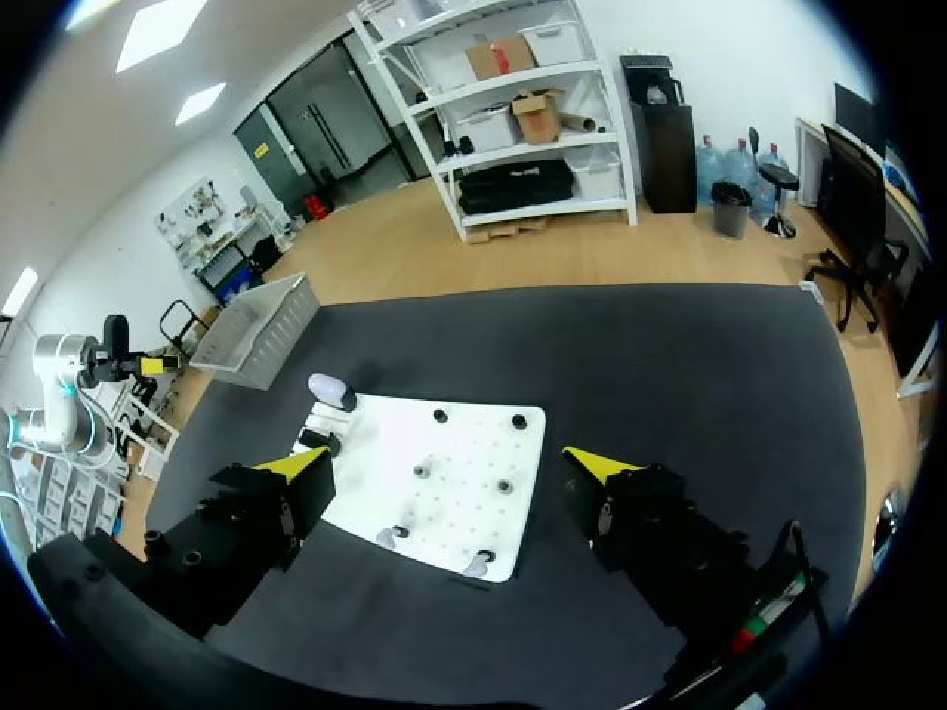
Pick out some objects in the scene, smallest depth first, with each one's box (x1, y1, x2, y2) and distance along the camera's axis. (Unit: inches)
1. white pegboard: [303, 395, 546, 583], 10.3 in
2. white plastic storage bin: [191, 274, 318, 389], 25.9 in
3. black cabinet: [630, 102, 697, 213], 44.8 in
4. cardboard box: [512, 89, 562, 145], 48.1 in
5. white plastic storage bin: [457, 104, 521, 152], 54.6 in
6. white plastic storage bin: [564, 146, 623, 200], 56.3 in
7. black duffel bag: [459, 160, 573, 214], 70.7 in

